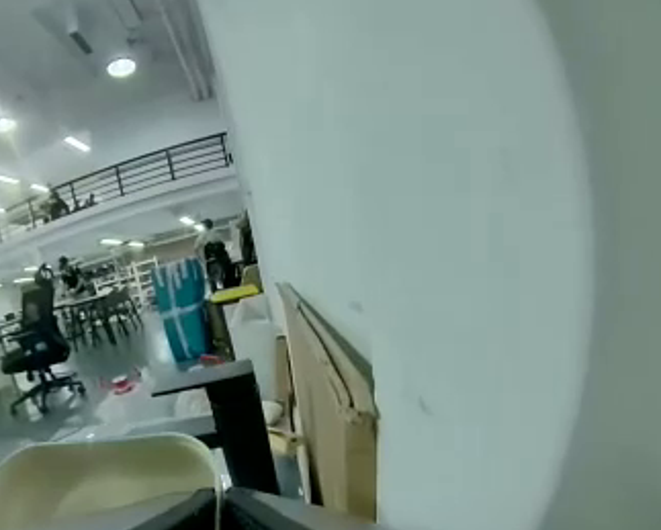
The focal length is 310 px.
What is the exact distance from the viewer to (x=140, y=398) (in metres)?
0.952

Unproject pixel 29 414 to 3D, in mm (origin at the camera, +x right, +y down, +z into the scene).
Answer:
(-2369, 1149, 1473)

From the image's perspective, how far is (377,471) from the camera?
0.150 meters

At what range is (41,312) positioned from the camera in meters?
1.785

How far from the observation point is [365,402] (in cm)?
15.3

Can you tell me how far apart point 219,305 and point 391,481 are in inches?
96.14

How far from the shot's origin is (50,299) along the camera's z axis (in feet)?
6.059

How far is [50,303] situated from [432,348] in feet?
9.522

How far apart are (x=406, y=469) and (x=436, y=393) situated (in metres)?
0.050

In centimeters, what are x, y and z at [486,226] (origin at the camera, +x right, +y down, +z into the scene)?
(3.5, -0.9, 7.2)

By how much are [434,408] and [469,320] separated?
0.121 feet

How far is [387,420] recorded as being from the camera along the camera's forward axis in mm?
139

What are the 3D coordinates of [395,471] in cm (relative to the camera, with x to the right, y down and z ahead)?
(3.6, 9.3, 12.8)

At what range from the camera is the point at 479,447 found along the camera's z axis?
2.88 inches

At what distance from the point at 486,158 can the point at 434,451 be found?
0.089 m

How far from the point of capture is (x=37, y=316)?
1.762m

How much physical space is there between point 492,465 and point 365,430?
0.290ft

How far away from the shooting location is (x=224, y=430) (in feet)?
0.862
